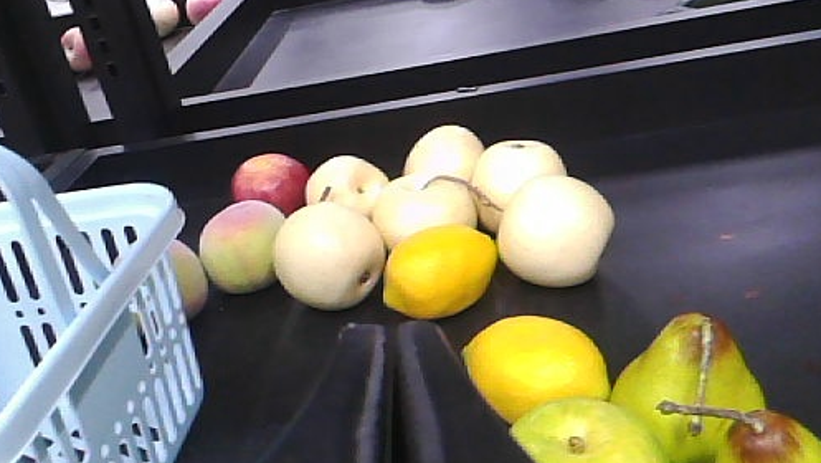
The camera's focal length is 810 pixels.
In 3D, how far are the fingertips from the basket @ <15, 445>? Around 0.270 m to the basket @ <15, 445>.
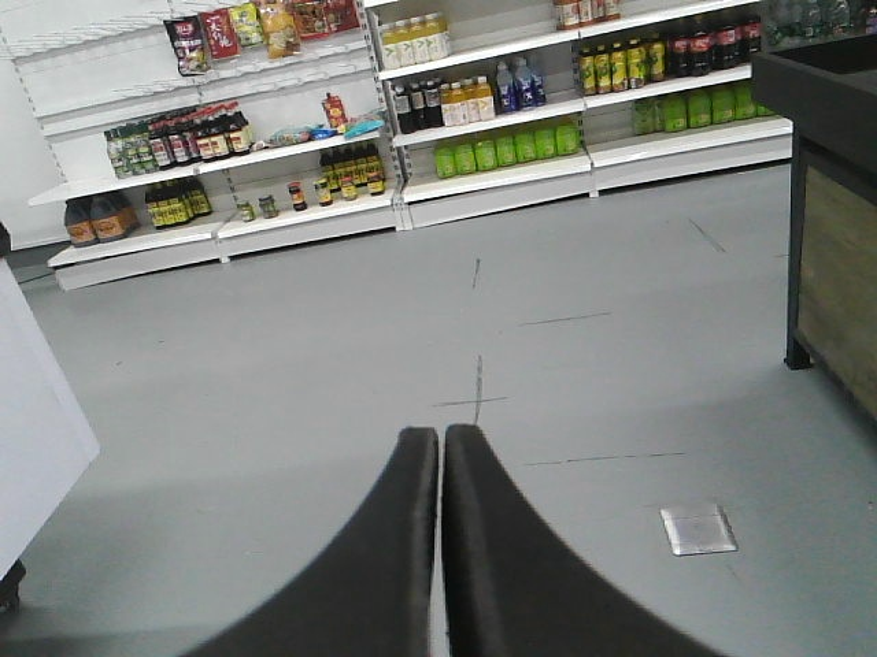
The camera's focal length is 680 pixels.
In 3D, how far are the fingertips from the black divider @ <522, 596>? Around 0.053 m to the black divider @ <522, 596>.
